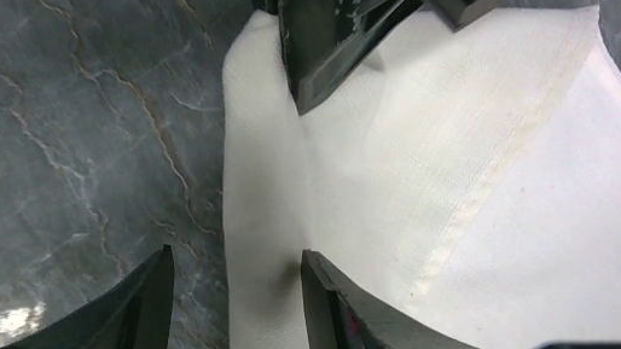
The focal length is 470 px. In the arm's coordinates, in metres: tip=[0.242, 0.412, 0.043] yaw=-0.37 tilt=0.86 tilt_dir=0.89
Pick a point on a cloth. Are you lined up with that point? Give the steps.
Cloth: pixel (458, 178)
Where the gripper would land if it went straight down: (212, 249)
Error right in the picture ~ 0.109 m
Error up in the picture ~ 0.025 m
Picture right, in the arm's axes = (cos(yaw), sin(yaw)) = (cos(-0.37), sin(-0.37)) = (0.932, -0.362)
Picture up, in the arm's axes = (-sin(yaw), cos(yaw)) = (0.362, 0.932)
Move = error right * picture right + error up * picture up = 0.109 * (0.932, -0.362) + 0.025 * (0.362, 0.932) = (0.111, -0.016) m
New position = tip + move = (0.242, 0.412) + (0.111, -0.016) = (0.353, 0.396) m
Distance to move = sqrt(0.111**2 + (-0.016)**2) = 0.112 m
Lined up (within 0.02 m)? 0.112 >= 0.02, so no
